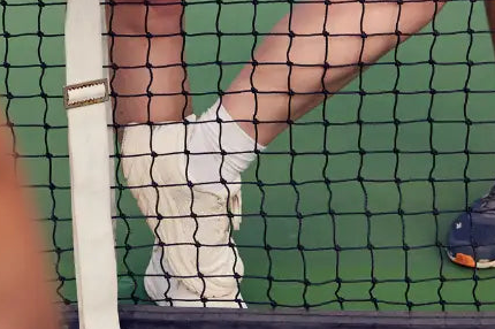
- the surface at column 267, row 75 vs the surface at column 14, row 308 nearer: The surface at column 14, row 308
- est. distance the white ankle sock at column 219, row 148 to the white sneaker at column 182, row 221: 0.11 meters
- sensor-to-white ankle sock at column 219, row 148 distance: 3.14 meters
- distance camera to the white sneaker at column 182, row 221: 3.16 meters
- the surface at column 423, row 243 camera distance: 3.37 meters
